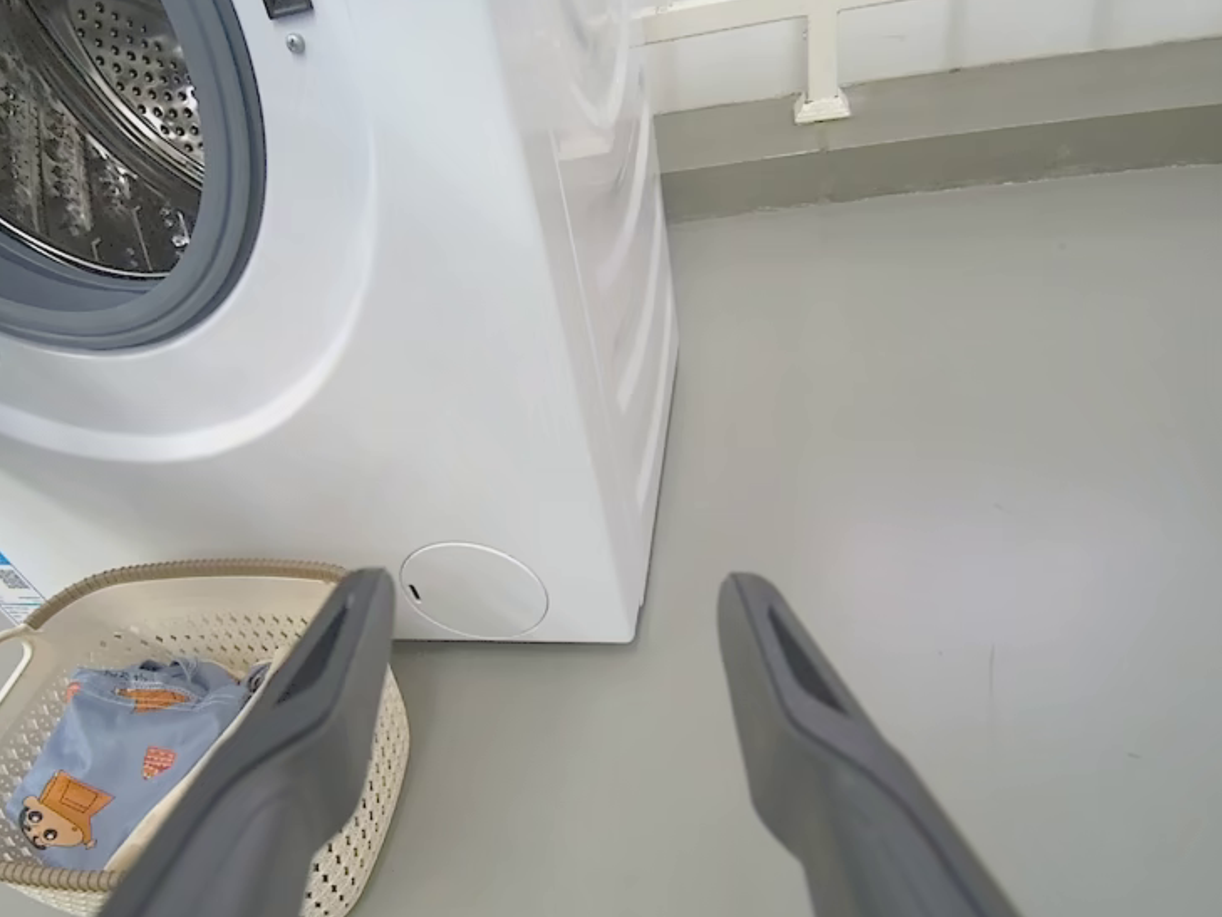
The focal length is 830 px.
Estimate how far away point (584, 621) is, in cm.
59.8
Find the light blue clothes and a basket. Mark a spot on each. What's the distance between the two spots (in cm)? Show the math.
Light blue clothes: at (116, 763), depth ~ 53.2 cm
Basket: at (200, 579), depth ~ 60.8 cm
Gap in the image plane ~ 11.7 cm
Depth gap = 60.8 - 53.2 = 7.6 cm
Distance = sqrt(gap in the image plane**2 + depth gap**2) = sqrt(11.7**2 + 7.6**2) = 14.0 cm
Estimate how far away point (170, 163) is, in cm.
77.2
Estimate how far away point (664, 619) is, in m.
0.649
